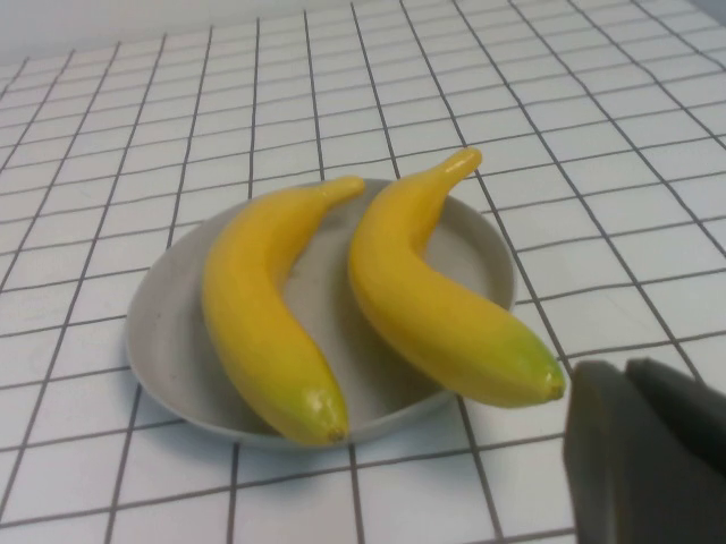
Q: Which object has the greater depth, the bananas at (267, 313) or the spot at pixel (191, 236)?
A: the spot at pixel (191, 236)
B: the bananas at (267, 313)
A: A
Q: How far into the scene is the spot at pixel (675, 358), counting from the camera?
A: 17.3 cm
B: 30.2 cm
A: B
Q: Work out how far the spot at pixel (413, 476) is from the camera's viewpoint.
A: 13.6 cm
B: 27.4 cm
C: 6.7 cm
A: B
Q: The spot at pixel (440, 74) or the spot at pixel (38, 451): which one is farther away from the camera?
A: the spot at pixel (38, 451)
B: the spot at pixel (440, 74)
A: B
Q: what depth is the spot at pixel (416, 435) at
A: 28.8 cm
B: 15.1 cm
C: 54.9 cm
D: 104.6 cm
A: A
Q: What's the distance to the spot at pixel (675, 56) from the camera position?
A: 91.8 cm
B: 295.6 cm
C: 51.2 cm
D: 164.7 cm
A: C
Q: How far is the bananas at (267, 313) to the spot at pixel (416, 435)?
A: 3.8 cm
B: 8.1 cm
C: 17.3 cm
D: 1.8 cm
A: B
